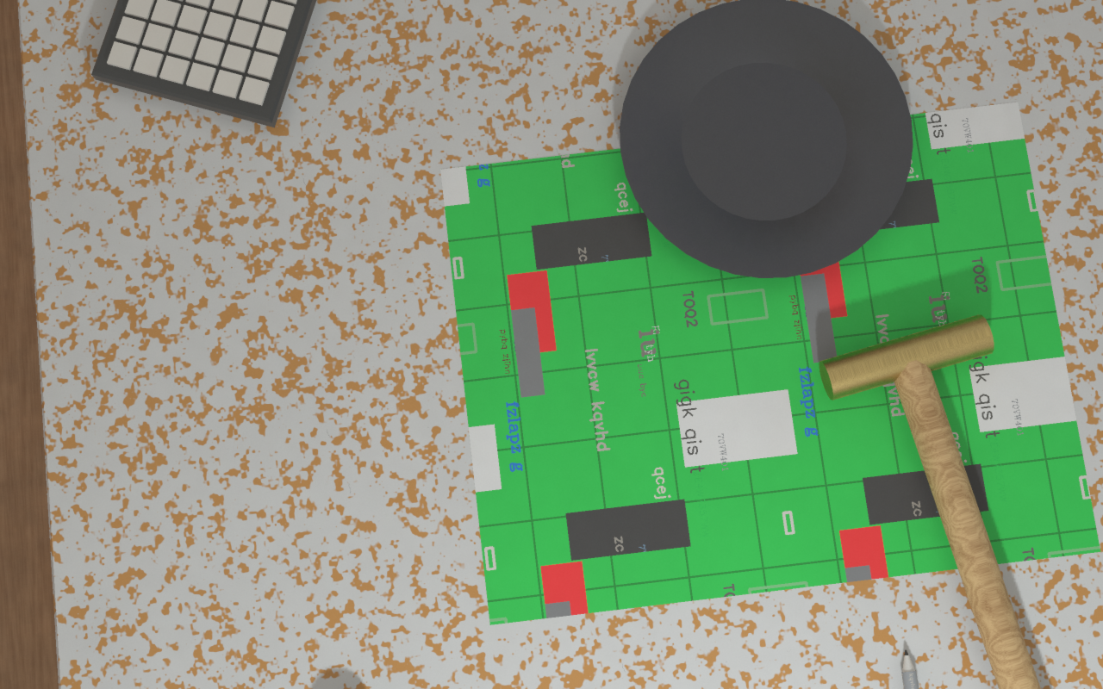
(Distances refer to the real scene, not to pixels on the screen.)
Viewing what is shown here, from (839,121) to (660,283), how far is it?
0.548 feet

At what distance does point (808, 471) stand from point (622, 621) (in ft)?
0.51

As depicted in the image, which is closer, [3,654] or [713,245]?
[713,245]

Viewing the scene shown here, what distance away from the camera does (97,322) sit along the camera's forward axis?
1043 mm

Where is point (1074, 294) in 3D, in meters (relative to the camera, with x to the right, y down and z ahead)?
(0.350, -0.033, 1.039)

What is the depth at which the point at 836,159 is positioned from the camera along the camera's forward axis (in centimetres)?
105.4

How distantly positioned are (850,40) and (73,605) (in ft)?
2.10

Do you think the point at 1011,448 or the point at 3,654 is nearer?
the point at 1011,448

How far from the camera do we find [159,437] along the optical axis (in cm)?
102.8

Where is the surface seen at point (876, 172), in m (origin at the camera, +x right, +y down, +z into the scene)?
(0.219, -0.116, 1.044)

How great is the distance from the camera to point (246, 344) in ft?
3.41

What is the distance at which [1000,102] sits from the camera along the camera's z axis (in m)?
1.06

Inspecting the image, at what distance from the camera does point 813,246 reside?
103.4 cm

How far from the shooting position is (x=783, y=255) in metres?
1.03

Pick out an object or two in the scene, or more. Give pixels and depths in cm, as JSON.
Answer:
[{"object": "hammer", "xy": [945, 470], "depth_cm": 99.2}]

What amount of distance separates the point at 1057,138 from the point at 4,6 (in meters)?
1.43

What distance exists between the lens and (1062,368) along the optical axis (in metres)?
1.03
